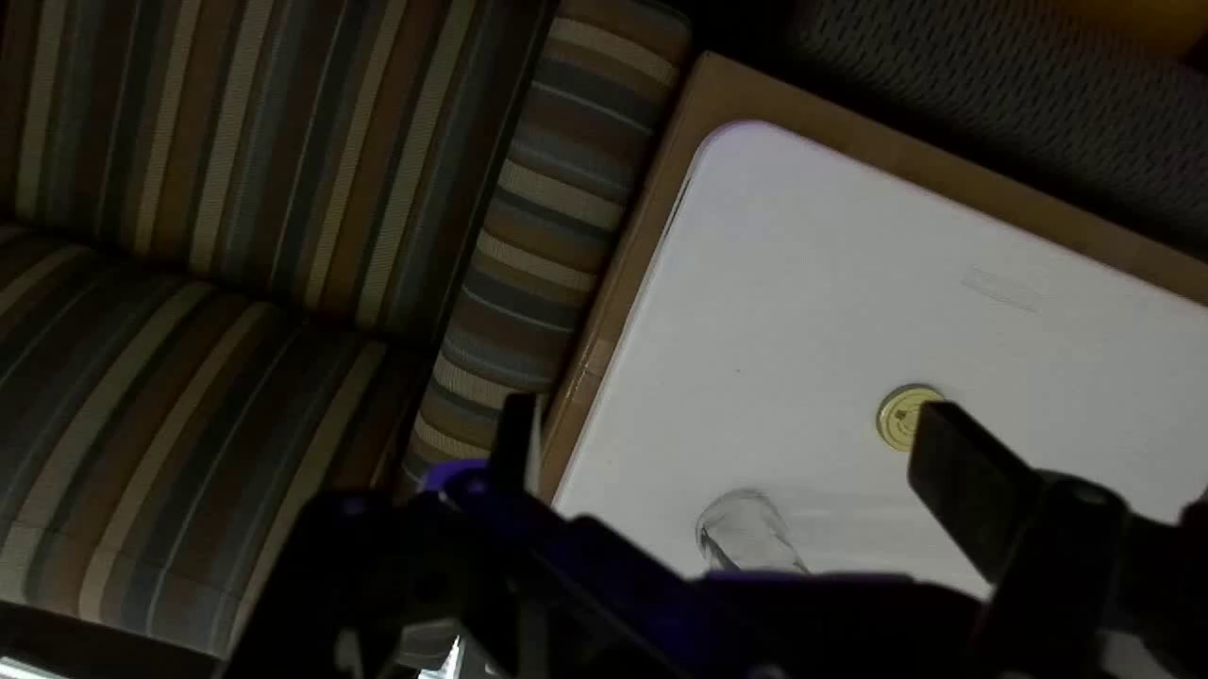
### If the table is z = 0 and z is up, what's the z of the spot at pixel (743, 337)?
0 mm

